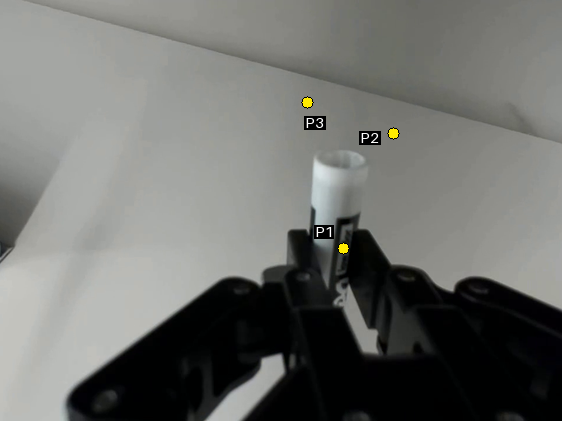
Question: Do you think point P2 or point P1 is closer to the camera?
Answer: point P1

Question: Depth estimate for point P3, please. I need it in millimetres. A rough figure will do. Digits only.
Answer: 378

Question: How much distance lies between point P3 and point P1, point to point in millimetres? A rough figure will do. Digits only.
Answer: 247

